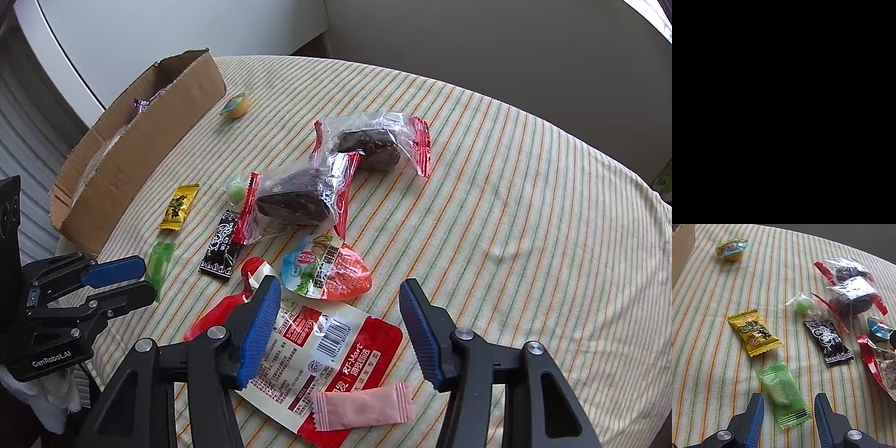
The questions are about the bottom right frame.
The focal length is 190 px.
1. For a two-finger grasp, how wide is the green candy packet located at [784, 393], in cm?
Around 2.2cm across.
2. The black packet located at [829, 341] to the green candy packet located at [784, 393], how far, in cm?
Roughly 6.2cm in a straight line.
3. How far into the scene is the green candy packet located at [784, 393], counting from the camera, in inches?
About 5.2in.
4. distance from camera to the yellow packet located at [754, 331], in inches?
Looks like 5.8in.
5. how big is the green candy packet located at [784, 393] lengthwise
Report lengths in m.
About 0.047m.
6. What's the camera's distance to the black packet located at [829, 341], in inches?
It's about 6.5in away.
